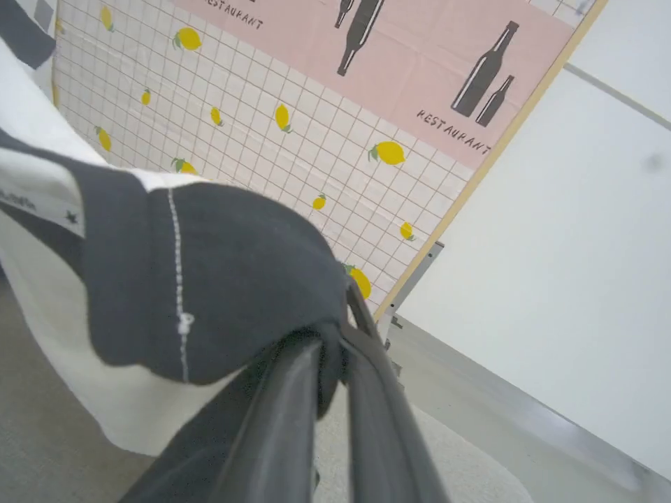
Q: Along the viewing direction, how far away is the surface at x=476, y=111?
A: approx. 74.8 centimeters
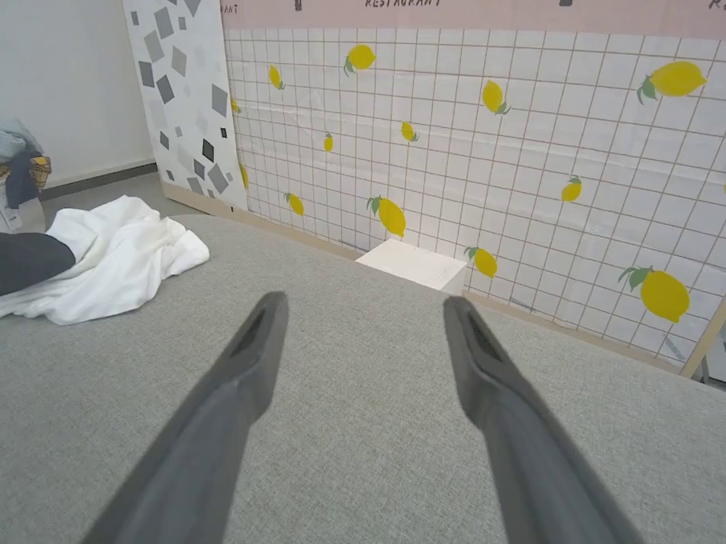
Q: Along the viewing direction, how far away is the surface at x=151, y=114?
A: approx. 148.0 centimeters
